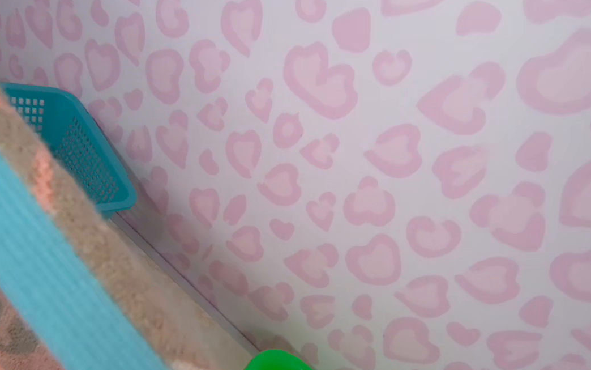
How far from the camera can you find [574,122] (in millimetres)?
433

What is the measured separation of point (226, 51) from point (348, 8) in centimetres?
16.0

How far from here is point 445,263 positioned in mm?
502

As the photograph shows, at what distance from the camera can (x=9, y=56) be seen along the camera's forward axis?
0.64m

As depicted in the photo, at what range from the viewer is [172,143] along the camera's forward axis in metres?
0.58

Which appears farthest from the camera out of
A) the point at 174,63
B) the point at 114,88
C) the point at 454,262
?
the point at 114,88

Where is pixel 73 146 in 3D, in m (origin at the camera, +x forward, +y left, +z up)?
(0.601, 0.375, 0.061)

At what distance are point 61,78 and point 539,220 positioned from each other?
0.71 meters

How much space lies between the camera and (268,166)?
0.54 meters

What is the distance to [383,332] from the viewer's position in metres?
0.55

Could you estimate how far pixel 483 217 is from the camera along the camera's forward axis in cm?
47.7

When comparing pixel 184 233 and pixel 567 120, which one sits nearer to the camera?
pixel 567 120

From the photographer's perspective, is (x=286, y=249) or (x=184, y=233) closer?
(x=286, y=249)

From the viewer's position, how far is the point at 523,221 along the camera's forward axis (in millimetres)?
466

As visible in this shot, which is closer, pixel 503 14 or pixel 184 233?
pixel 503 14

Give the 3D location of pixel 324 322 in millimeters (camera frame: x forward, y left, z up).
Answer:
(578, -41, -197)

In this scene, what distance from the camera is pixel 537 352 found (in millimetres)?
494

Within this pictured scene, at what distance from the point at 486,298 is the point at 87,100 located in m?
0.65

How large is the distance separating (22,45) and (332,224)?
60.2 cm

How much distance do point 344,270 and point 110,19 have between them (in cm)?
48.6

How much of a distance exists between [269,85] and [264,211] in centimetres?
16.6

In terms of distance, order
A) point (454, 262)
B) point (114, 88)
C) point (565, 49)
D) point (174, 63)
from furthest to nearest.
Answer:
point (114, 88), point (174, 63), point (454, 262), point (565, 49)

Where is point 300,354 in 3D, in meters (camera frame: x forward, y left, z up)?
(0.606, -0.007, -0.261)
